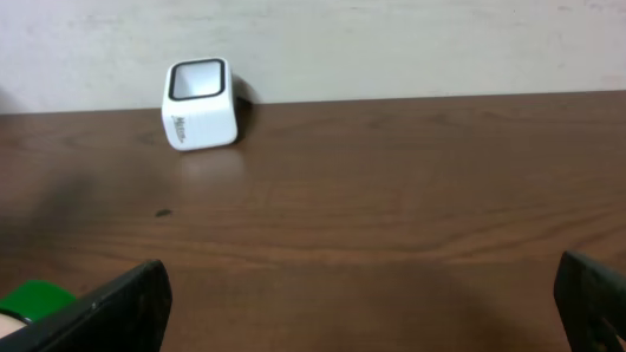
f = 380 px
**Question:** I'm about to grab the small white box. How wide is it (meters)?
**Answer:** 0.086

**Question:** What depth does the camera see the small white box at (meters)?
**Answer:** 0.470

